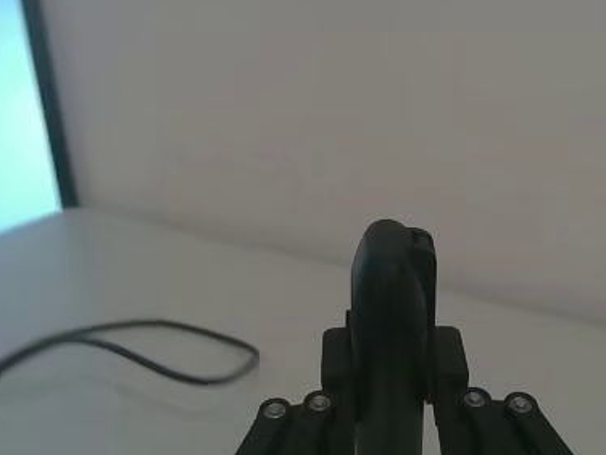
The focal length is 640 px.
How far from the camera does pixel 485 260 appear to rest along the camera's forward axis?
0.594 m

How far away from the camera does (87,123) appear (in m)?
0.804

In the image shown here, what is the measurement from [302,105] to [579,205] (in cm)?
28.4

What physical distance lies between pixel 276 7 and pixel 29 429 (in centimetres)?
41.7

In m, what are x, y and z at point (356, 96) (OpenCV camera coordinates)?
(0.053, -0.126, 0.604)

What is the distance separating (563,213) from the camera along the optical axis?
54.2 centimetres

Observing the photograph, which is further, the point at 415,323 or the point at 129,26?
the point at 129,26

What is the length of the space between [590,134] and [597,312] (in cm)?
16.1

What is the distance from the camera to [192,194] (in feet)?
2.474

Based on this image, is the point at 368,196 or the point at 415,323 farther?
the point at 368,196

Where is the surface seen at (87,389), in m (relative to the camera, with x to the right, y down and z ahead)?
(-0.151, 0.115, 0.466)

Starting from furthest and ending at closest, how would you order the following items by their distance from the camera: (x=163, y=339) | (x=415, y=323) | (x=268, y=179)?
1. (x=268, y=179)
2. (x=163, y=339)
3. (x=415, y=323)

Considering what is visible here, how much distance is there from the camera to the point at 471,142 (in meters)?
0.562

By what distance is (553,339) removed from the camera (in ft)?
1.575

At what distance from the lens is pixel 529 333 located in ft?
1.604

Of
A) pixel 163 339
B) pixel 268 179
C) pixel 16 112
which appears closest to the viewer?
pixel 163 339

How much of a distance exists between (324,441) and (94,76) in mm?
707

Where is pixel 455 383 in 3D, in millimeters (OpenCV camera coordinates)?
(38, 38, 154)

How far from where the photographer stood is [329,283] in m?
0.577

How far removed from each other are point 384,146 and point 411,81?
7.0 centimetres

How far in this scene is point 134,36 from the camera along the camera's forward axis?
0.716m

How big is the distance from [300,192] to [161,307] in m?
0.201

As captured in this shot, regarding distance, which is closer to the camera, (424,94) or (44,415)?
(44,415)
